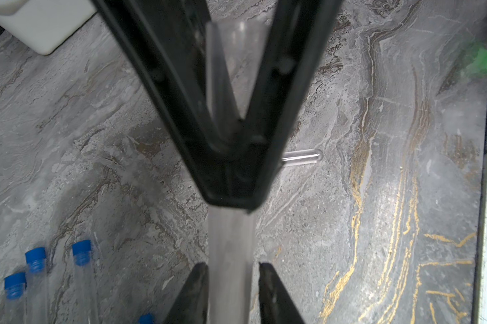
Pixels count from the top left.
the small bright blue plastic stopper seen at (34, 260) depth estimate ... 230 mm
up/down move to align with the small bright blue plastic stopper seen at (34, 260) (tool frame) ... 110 mm down
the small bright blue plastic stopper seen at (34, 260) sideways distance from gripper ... 207 mm to the left
